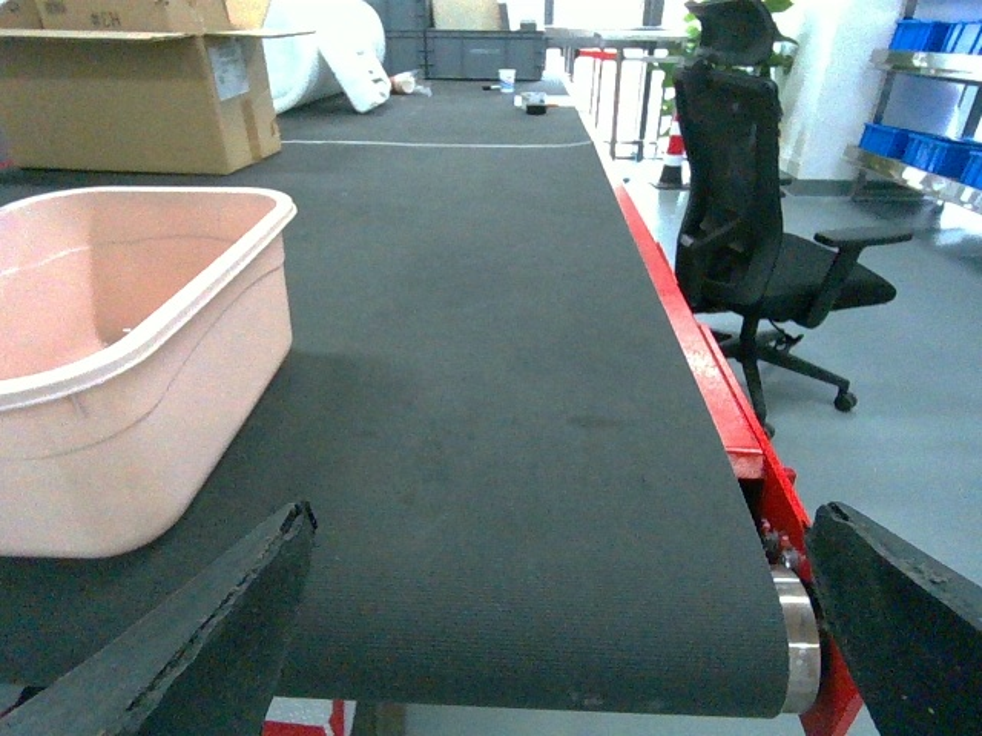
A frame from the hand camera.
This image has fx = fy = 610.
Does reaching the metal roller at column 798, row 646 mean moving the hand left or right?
Right, I think.

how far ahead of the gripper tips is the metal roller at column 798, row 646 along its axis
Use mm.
About 154 mm along the axis.

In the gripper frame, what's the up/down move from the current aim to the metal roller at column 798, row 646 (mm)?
Should be 239 mm down.

